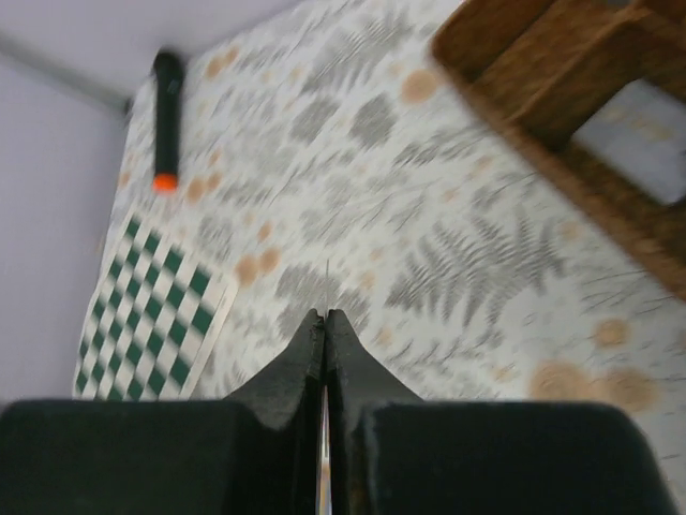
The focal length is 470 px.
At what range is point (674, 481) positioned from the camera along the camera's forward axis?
0.287 metres

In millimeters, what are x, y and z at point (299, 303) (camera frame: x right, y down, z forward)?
(-47, 49, 500)

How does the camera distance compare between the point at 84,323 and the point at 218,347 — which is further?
the point at 84,323

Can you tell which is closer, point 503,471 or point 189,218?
point 503,471

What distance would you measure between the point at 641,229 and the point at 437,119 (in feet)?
0.672

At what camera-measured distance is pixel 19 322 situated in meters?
0.757

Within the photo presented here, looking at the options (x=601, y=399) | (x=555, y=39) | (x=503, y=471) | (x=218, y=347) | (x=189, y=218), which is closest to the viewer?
(x=503, y=471)

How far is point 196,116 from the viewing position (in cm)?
71.0

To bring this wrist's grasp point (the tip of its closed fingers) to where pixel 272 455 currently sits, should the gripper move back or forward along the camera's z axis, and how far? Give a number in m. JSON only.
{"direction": "back", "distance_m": 0.104}

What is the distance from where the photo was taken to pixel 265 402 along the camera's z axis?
7.5 centimetres

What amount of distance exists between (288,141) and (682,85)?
392mm

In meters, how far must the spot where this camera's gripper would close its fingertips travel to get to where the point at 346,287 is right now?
0.319

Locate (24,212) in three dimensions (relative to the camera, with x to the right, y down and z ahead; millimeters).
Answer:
(-545, -76, 770)

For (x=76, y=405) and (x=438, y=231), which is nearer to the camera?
(x=76, y=405)

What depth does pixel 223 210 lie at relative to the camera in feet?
2.015

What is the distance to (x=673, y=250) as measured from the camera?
0.312 m

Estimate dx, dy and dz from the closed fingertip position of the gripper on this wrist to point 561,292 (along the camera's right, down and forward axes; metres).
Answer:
(0.169, 0.006, 0.202)

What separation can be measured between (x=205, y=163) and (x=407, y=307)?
396 mm

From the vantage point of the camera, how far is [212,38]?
713 millimetres

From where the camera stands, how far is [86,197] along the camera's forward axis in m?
0.858

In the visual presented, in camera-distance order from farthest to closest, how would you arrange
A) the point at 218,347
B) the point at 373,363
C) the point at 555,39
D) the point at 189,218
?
the point at 189,218, the point at 218,347, the point at 555,39, the point at 373,363

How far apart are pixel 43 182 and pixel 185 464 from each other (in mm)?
936

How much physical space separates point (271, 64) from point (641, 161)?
1.536 feet

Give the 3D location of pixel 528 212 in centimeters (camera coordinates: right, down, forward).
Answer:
(15.0, -3.6, 37.8)

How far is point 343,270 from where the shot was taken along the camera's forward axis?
0.475 m

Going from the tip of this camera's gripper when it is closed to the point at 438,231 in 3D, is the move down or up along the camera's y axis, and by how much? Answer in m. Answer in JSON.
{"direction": "up", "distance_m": 0.044}

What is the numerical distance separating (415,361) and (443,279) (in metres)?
0.075
